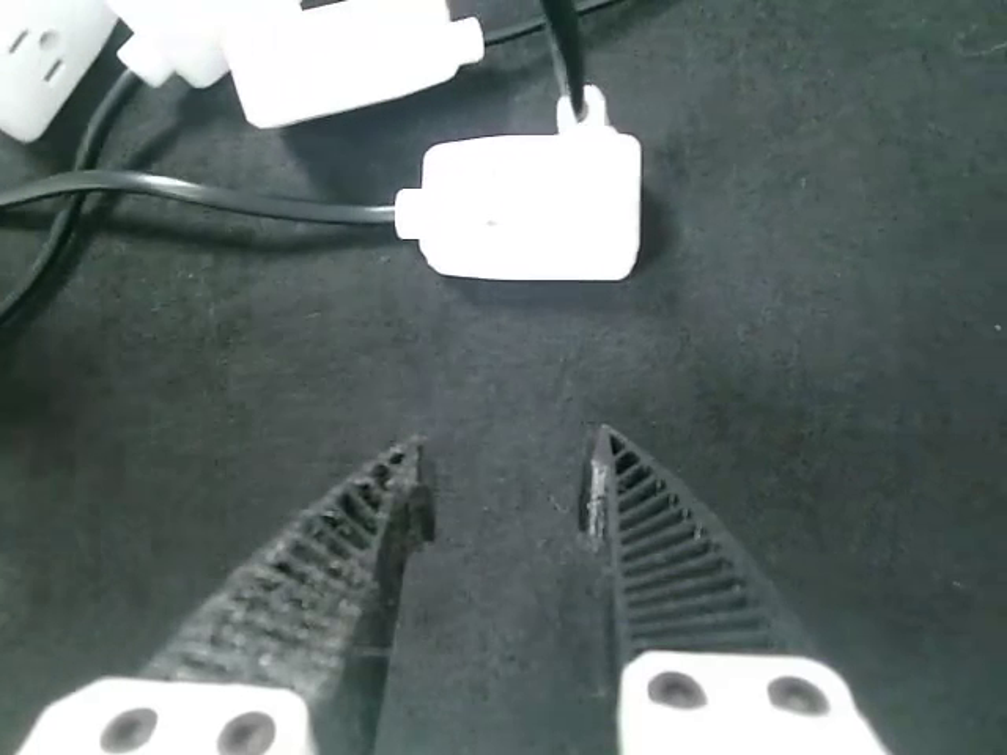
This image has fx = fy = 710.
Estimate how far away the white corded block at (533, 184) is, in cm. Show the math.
Actual span ≈ 4.9 cm
Edges: (422, 184), (641, 184)
Span in pixels = 641 − 422 = 219 px
Depth = focal length × actual span / span in pixels = 710 × 4.9 / 219 = 15.9 cm
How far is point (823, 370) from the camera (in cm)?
16.5
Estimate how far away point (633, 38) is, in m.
0.177
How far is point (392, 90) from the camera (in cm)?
16.5
